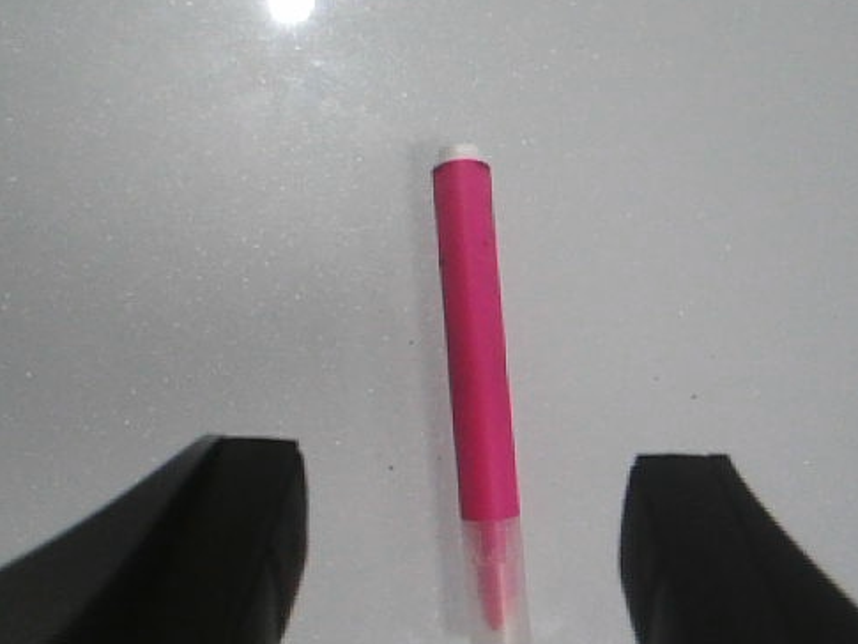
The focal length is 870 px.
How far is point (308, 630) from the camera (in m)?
0.220
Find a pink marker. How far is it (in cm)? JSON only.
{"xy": [464, 188], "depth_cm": 22.4}
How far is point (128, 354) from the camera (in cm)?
22.5
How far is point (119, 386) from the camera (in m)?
0.224
